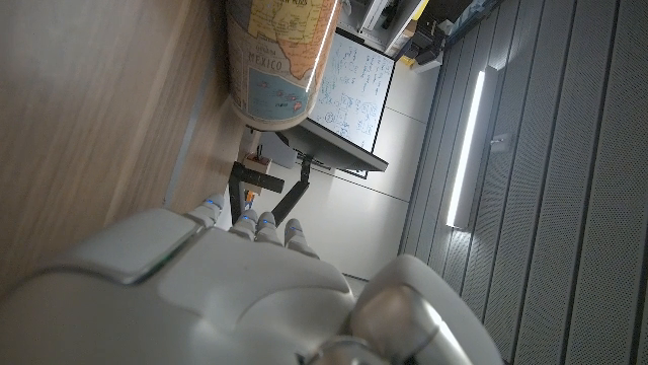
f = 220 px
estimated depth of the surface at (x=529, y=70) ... 1.60 metres.
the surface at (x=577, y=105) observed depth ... 1.26 metres.
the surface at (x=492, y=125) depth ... 1.78 metres.
